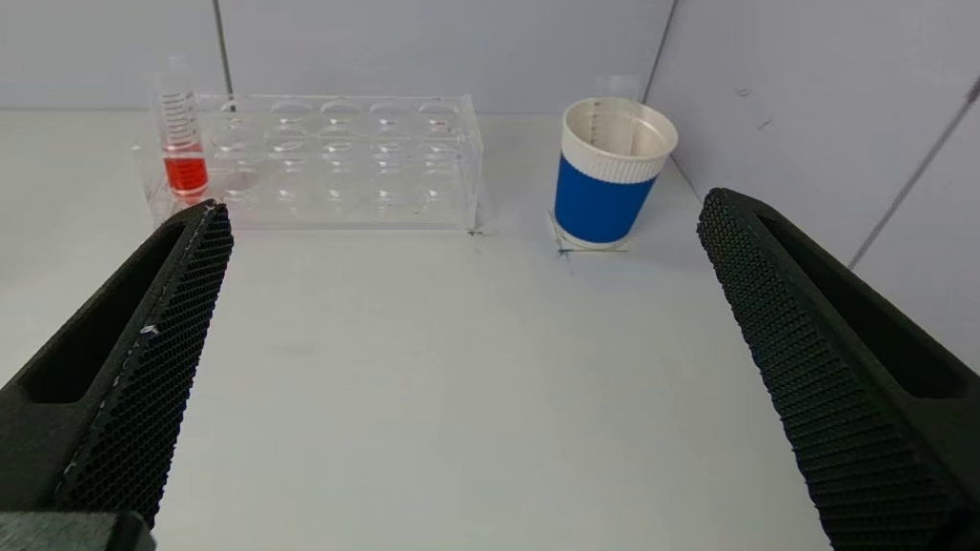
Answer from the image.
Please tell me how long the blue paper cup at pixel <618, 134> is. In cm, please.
10.8 centimeters end to end.
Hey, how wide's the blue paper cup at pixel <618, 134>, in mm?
63 millimeters or so.
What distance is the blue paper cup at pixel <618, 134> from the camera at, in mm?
The blue paper cup at pixel <618, 134> sits about 446 millimeters away.
